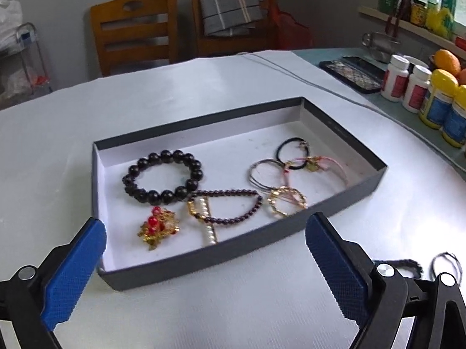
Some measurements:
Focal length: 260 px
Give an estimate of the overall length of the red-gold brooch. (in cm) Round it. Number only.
4
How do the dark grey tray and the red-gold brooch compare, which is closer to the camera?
dark grey tray
